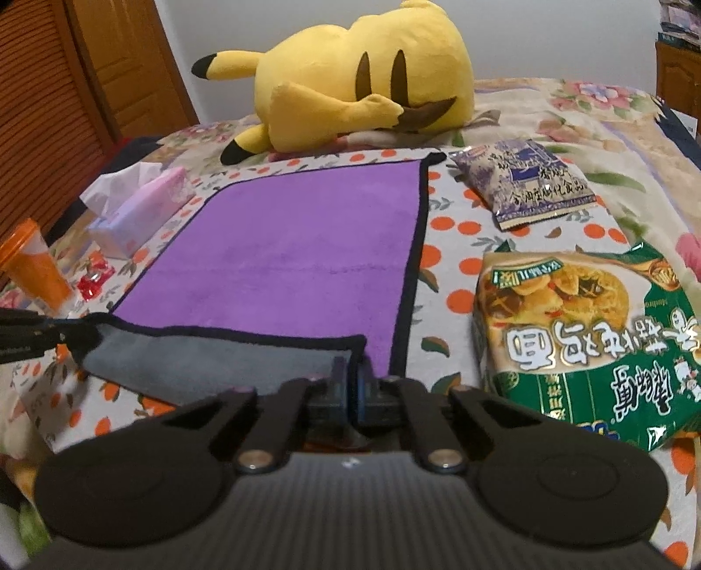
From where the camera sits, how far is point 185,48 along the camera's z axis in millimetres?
1325

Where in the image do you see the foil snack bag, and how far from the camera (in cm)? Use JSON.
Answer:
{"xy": [524, 180], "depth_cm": 25.0}

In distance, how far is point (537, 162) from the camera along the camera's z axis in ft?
0.852

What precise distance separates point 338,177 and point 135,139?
84.1 centimetres

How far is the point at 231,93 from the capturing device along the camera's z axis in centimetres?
152.7

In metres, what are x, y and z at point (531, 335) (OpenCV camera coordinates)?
(0.081, 0.022, 0.130)

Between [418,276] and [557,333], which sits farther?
[418,276]

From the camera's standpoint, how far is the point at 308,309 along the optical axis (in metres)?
0.223

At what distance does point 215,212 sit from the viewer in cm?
37.6

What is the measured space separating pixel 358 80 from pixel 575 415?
1.639ft

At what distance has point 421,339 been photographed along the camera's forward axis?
190mm

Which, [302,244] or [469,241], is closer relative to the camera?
[469,241]

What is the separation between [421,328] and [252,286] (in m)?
0.138

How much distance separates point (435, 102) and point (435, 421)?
467 mm

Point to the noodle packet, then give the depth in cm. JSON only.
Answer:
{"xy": [583, 325], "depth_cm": 12.5}

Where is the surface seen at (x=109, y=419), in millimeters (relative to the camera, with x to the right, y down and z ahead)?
(-188, 103, 184)

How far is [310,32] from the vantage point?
16.95 inches

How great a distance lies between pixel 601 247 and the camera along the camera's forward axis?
0.678 feet

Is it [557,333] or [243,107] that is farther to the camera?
[243,107]
